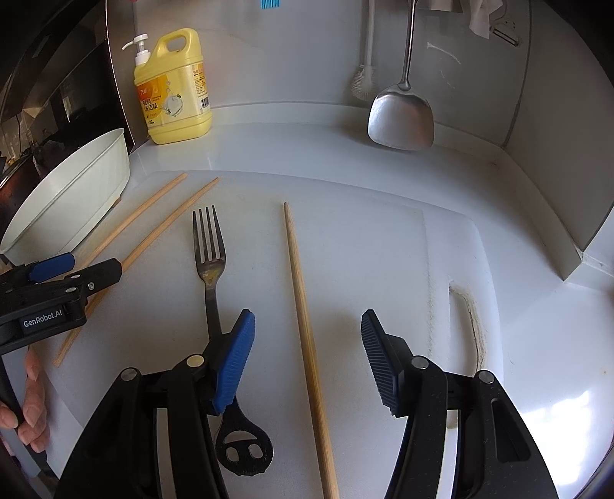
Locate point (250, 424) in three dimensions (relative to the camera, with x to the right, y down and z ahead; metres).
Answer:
(-0.028, 0.079, 0.093)

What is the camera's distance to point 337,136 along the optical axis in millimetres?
318

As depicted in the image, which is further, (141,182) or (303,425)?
(141,182)

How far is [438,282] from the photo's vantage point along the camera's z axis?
0.477 ft

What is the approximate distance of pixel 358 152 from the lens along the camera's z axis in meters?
0.282

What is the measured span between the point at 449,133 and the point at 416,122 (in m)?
0.113

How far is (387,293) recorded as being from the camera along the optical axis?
5.54 inches

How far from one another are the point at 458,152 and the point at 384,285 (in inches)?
13.56

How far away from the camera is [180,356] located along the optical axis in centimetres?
11.4

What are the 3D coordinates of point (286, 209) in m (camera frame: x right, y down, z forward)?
(-0.018, -0.043, 0.186)

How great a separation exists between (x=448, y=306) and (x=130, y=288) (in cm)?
22.7

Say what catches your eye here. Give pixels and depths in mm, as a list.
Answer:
- fork [209,245]: 164 mm

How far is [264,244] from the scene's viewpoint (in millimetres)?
166

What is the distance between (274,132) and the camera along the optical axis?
33.6cm

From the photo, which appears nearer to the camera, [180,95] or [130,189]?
[130,189]

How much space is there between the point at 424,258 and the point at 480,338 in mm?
72

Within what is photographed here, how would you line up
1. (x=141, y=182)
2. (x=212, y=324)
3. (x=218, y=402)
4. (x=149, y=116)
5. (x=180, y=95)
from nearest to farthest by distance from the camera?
(x=218, y=402) < (x=212, y=324) < (x=141, y=182) < (x=180, y=95) < (x=149, y=116)

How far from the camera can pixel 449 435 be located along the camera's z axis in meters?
0.084
